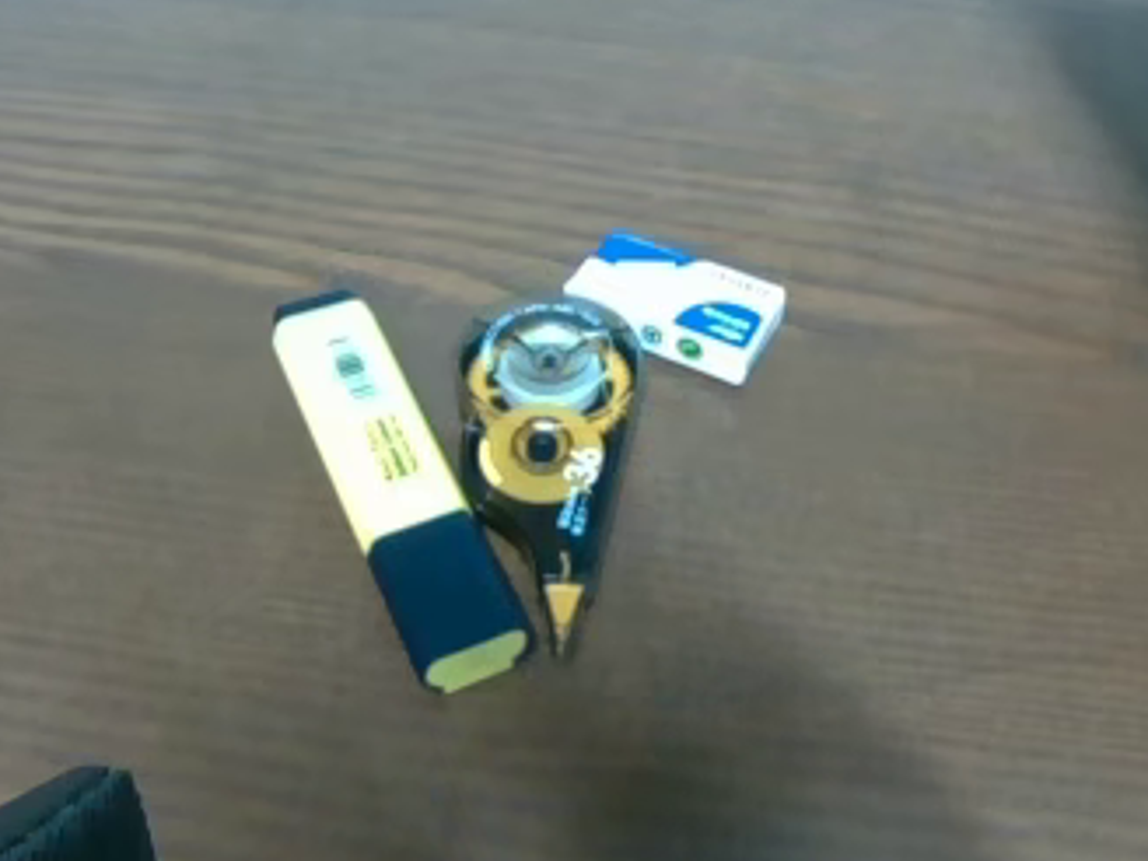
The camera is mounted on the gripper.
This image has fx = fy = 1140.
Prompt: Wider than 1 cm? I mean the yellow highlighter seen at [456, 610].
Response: yes

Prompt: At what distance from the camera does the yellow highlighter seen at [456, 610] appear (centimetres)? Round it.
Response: approximately 24 cm

